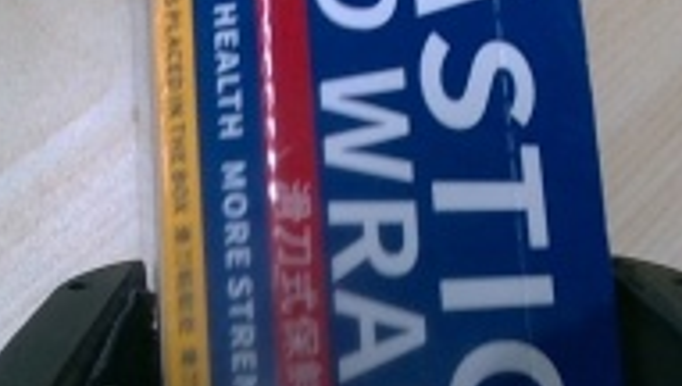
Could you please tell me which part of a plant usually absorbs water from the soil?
The roots

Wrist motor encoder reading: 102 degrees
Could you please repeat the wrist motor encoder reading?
102 degrees

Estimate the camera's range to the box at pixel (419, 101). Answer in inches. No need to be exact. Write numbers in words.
Three inches

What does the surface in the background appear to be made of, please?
It appears to be pale wood or a wood-grain laminate.

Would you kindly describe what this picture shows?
A close-up shows a printed package with large white lettering in front of a light surface, with dark gripper parts at the lower left and right edges.

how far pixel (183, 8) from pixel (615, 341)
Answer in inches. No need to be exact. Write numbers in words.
Two inches

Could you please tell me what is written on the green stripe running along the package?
There is no green stripe on the package; its stripes are yellow, red and blue.

